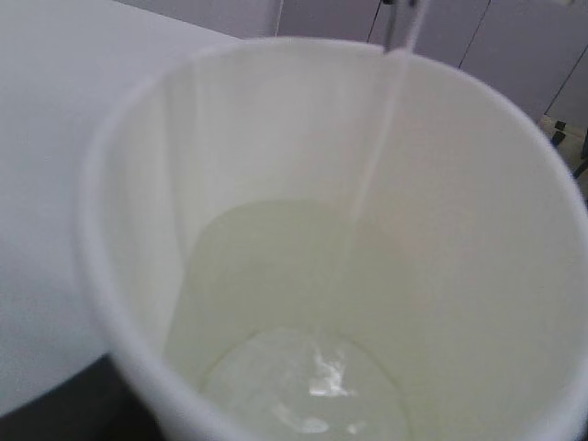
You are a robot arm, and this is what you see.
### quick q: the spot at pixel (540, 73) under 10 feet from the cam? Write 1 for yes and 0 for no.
1

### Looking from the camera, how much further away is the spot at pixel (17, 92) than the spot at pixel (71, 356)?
By about 0.5 feet.

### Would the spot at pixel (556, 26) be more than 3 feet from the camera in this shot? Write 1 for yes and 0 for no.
1

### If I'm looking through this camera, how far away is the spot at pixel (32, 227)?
0.8 feet or so.

